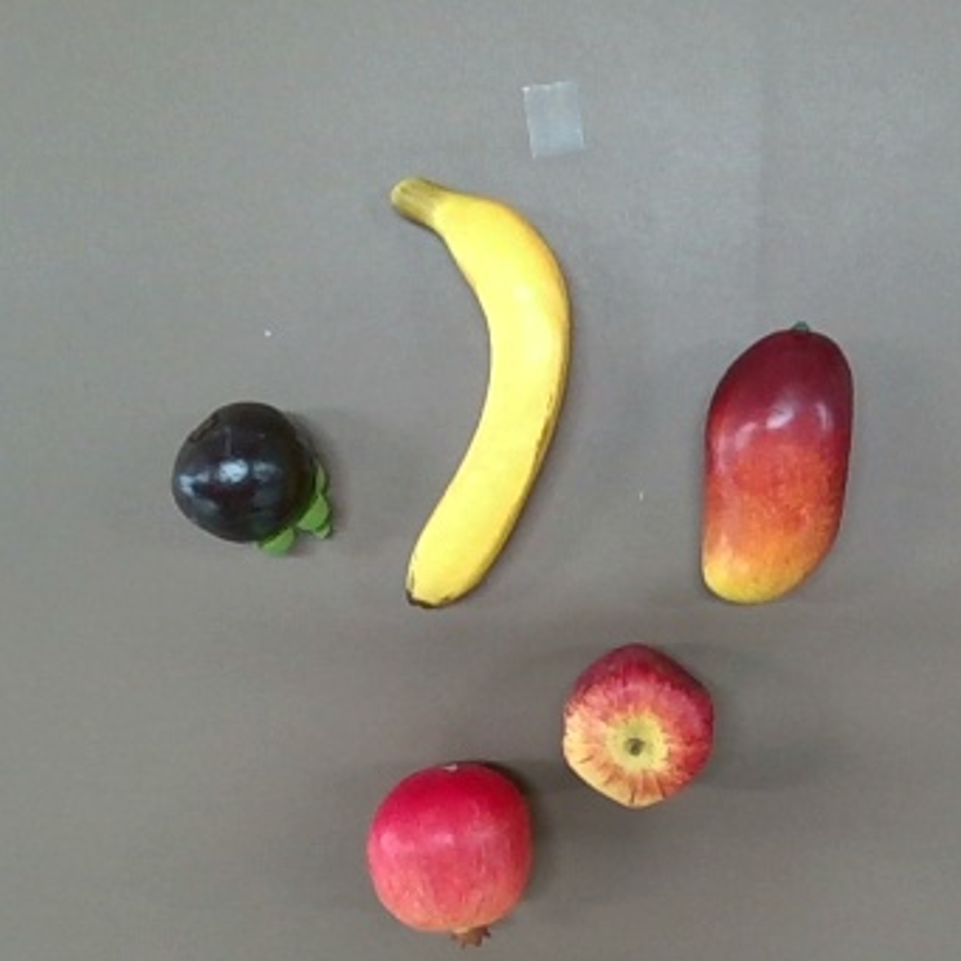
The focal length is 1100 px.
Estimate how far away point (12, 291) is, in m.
0.504
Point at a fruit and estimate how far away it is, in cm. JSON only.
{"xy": [635, 711], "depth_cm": 47.8}
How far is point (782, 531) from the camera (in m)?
0.464
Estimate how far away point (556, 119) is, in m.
0.480
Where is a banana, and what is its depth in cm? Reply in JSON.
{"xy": [508, 269], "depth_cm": 46.4}
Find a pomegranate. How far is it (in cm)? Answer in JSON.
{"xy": [452, 827], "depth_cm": 48.5}
